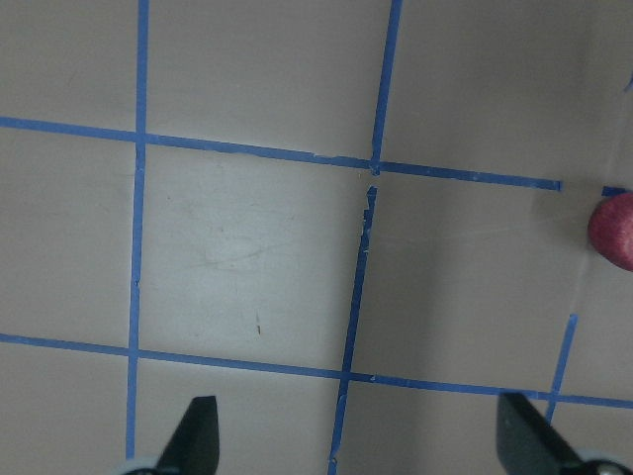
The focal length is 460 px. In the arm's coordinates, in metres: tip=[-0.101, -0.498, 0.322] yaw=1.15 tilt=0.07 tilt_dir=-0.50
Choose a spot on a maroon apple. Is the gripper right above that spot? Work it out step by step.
Maroon apple: at (611, 218)
Spot straight below the gripper: (334, 237)
Gap right in the picture ~ 0.268 m
Gap up in the picture ~ 0.019 m
Picture right, in the arm's axes = (cos(yaw), sin(yaw)) = (cos(1.15), sin(1.15)) = (0.408, 0.913)
Picture up, in the arm's axes = (-sin(yaw), cos(yaw)) = (-0.913, 0.408)
Move = gap right * picture right + gap up * picture up = 0.268 * (0.408, 0.913) + 0.019 * (-0.913, 0.408) = (0.092, 0.252) m
Goal = tip + move = (-0.101, -0.498) + (0.092, 0.252) = (-0.009, -0.246) m
Distance to move = sqrt(0.092**2 + 0.252**2) = 0.268 m
Lined up (within 0.02 m)? 0.268 >= 0.02, so no
